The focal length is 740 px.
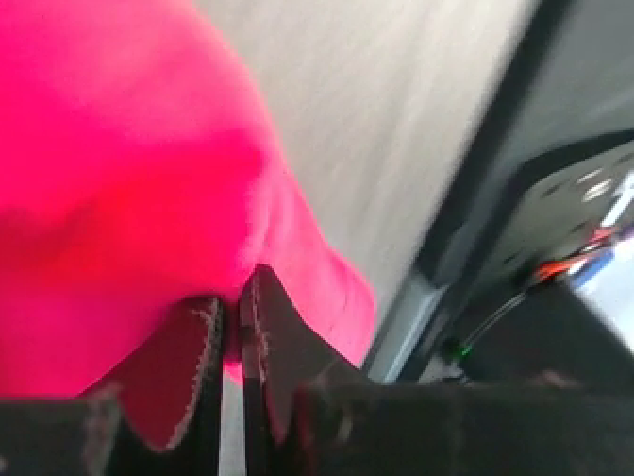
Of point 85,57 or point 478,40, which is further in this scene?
point 478,40

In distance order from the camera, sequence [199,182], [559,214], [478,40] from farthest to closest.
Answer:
[559,214]
[478,40]
[199,182]

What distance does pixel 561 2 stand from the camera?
19.6cm

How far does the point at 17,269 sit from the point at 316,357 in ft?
0.195

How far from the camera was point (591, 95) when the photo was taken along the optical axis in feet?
0.799

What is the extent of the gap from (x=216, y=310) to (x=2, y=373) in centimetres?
4.7

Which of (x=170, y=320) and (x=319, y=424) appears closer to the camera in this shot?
(x=319, y=424)

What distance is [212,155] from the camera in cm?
13.7

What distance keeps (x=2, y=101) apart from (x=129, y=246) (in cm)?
3.3

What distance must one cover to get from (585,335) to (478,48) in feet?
0.540

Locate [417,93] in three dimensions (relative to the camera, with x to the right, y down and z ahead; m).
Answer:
(0.025, -0.037, 0.189)

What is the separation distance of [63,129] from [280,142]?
64mm

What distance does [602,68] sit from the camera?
235mm

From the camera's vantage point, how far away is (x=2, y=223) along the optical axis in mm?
120

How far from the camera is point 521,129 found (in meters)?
0.234

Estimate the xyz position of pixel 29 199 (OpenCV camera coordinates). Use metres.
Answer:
(-0.048, -0.006, 0.120)

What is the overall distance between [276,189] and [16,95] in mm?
58

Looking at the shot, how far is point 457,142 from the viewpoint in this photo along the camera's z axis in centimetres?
22.2

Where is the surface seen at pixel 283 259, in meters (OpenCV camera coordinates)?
(-0.007, 0.005, 0.163)

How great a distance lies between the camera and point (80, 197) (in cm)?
12.5

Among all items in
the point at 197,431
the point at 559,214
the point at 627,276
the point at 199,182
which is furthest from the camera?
the point at 627,276

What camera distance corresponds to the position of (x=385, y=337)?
12.28 inches

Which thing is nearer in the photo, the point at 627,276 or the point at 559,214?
the point at 559,214
